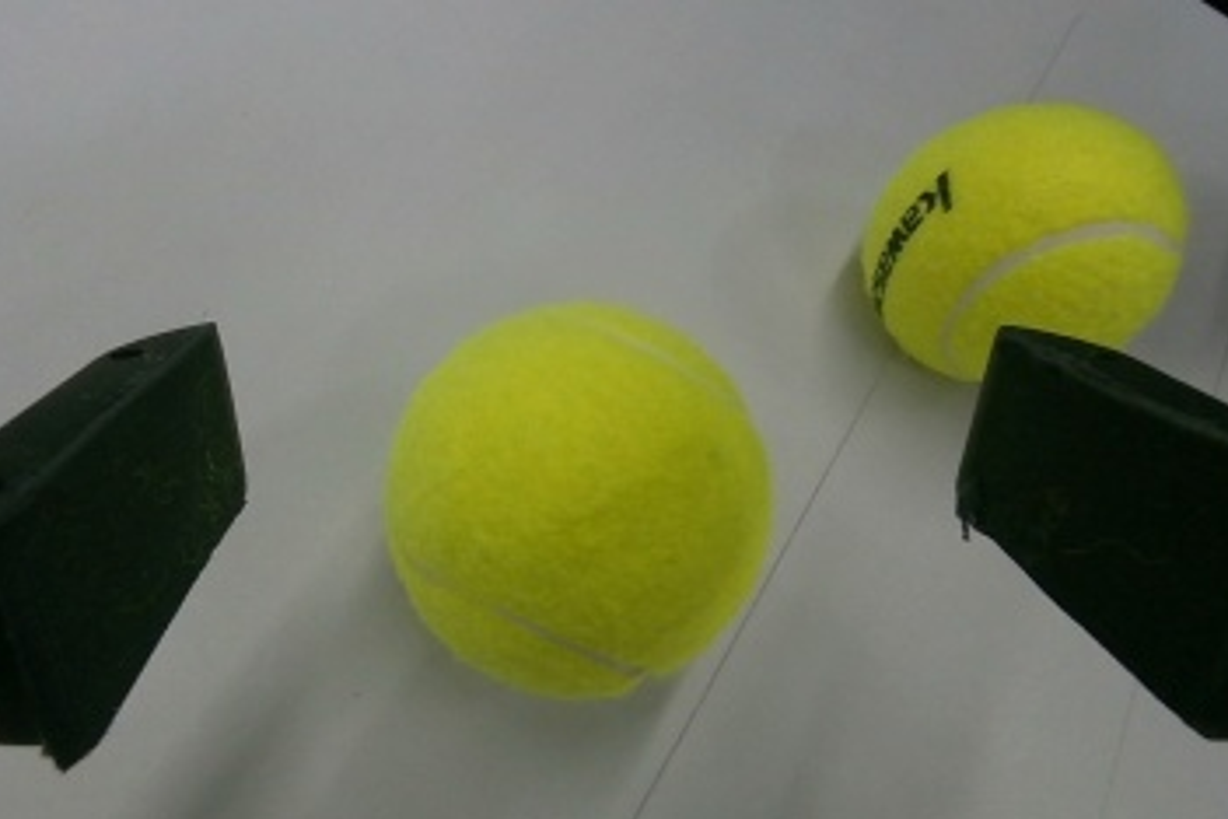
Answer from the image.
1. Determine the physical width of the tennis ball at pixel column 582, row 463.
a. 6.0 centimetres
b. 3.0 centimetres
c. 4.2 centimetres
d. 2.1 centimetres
a
